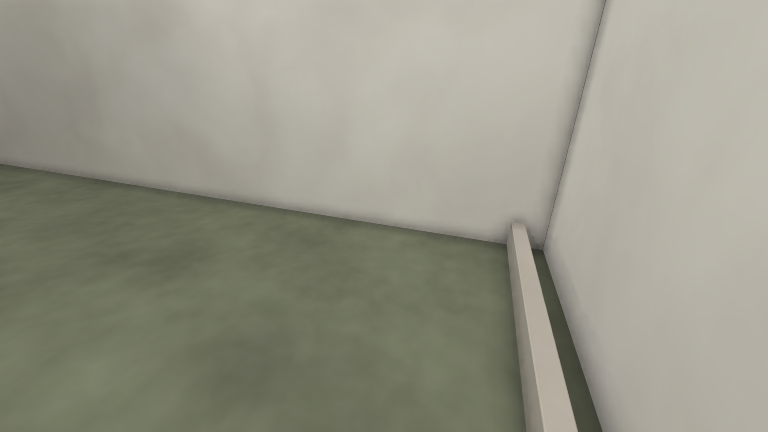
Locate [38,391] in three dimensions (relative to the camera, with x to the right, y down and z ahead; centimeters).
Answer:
(-39.7, 20.2, 36.8)

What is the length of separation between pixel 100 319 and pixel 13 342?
0.298 feet

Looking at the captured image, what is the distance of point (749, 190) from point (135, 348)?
64.5 cm

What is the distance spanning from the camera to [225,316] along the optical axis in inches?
19.56

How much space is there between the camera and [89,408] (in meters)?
0.352

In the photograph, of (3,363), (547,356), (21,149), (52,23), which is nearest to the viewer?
(547,356)

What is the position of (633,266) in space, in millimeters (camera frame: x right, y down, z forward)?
(262, 53, 336)

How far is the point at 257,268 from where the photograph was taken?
2.057ft

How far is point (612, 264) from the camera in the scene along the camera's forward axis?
384 millimetres

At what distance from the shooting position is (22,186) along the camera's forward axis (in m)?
1.020

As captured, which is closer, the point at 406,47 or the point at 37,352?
the point at 37,352

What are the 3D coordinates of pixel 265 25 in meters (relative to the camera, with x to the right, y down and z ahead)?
(-0.278, -0.447, 0.752)

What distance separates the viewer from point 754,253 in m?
0.198

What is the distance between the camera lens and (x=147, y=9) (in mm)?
828

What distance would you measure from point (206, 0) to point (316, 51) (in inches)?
12.17

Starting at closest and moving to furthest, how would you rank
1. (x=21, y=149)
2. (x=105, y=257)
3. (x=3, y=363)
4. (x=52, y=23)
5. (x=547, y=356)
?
(x=547, y=356)
(x=3, y=363)
(x=105, y=257)
(x=52, y=23)
(x=21, y=149)

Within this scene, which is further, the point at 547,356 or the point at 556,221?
the point at 556,221

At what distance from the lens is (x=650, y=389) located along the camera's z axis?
278 millimetres

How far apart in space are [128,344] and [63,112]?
3.495 ft

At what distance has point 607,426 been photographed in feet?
1.114

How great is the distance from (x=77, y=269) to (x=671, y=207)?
0.896 metres

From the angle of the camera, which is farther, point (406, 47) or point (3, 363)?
point (406, 47)

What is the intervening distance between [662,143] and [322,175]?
68.8cm
